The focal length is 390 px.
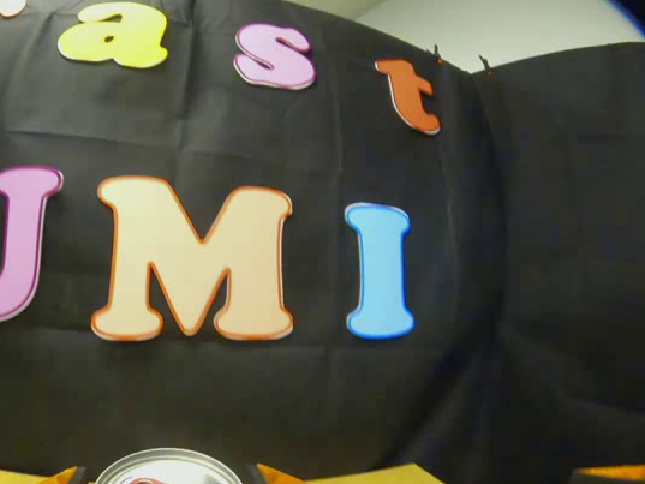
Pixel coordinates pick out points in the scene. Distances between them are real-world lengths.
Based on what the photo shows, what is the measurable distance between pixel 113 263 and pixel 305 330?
36.0 cm

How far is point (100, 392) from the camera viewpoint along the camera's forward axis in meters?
0.501

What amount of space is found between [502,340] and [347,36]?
0.860m

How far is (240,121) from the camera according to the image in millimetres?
693

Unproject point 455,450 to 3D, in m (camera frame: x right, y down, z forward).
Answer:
(0.347, 0.482, 0.711)

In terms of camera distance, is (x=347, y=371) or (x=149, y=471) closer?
(x=149, y=471)

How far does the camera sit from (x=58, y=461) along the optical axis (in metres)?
0.452

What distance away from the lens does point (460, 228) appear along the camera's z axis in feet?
2.769

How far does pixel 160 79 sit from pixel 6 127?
0.304 meters

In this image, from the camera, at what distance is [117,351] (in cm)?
52.1

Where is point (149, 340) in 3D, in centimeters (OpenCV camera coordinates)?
(-27.2, 17.9, 54.8)

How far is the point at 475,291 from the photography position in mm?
820

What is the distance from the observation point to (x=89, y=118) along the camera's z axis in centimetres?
55.5

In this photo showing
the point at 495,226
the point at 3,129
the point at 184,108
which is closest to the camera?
the point at 3,129

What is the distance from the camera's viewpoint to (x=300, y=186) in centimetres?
71.7

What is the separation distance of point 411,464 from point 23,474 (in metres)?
0.809

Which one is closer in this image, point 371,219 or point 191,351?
point 191,351

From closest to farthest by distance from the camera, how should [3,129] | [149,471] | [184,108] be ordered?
[149,471], [3,129], [184,108]

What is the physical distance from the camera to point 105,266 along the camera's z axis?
0.528 meters

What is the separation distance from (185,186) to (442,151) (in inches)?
24.65

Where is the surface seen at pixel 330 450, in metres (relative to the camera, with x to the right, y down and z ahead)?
(0.052, 0.474, 0.692)

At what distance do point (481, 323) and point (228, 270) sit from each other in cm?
57.7

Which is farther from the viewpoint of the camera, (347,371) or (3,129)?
(347,371)
